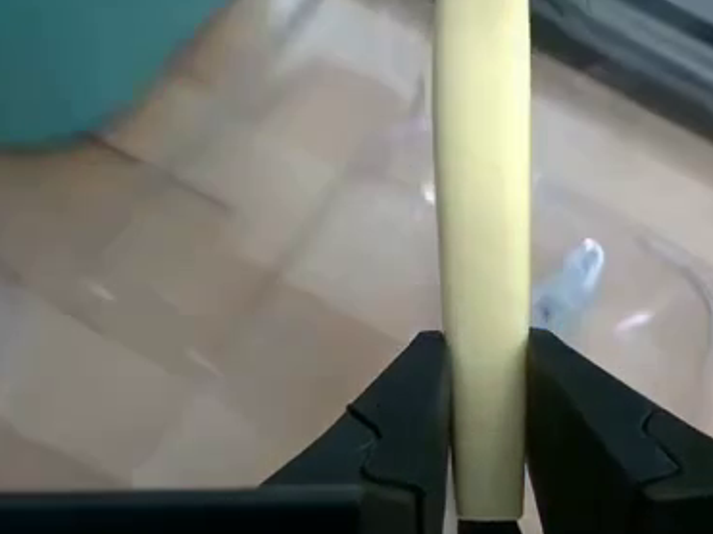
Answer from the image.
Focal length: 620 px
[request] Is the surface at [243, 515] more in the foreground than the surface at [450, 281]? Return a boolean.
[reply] True
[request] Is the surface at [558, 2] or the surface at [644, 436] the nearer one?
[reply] The surface at [644, 436] is nearer.
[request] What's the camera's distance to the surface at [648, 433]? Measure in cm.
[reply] Maybe 6.4 centimetres.
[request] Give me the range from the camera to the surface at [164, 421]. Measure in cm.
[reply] 19.4 centimetres, roughly.
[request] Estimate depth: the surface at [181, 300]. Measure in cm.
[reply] Approximately 20.8 centimetres.
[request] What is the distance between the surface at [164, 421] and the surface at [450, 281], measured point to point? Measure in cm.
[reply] approx 13.1 centimetres
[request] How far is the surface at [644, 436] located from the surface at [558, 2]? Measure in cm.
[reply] Around 23.9 centimetres, point to point.
